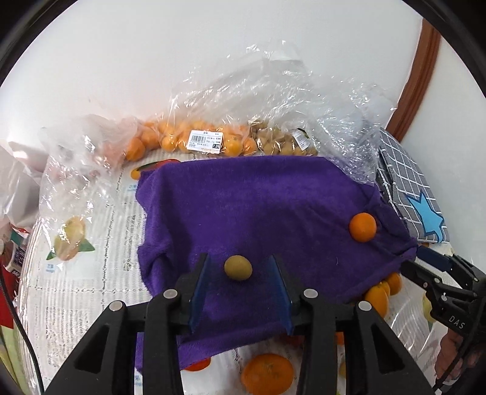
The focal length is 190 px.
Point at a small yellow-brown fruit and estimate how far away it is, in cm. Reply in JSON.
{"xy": [237, 266], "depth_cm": 16.2}
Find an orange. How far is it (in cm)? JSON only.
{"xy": [362, 227], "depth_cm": 20.4}
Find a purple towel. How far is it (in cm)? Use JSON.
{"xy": [258, 207], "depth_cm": 23.7}
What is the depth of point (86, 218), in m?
0.18
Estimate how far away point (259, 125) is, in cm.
32.1
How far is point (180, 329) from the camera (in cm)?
6.4
